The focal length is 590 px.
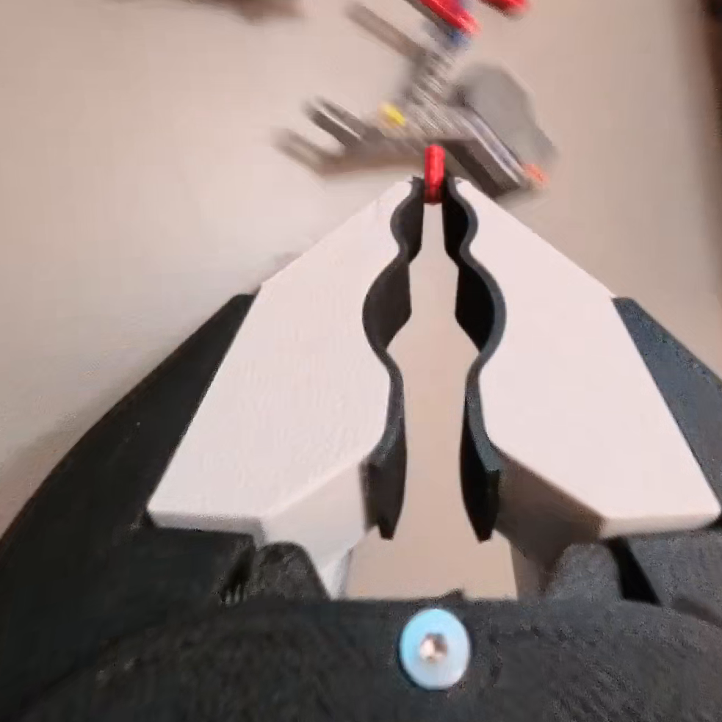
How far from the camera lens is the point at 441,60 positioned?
20.5 centimetres

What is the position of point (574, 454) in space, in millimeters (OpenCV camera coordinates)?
(26, 10, 71)

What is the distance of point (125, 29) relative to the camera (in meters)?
0.18

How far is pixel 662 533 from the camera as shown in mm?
65

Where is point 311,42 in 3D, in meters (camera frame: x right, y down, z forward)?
(-0.019, -0.120, 0.204)

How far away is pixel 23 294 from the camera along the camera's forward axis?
0.17 m

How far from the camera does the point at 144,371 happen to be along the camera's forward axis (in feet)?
0.61

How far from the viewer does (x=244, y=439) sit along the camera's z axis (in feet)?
0.25

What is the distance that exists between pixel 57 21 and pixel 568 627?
206 mm

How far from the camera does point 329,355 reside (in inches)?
3.41

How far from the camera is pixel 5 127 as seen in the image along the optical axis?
170 mm

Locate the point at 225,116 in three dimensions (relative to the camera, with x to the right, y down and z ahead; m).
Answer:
(-0.046, -0.084, 0.193)

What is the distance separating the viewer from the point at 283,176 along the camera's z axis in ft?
0.66
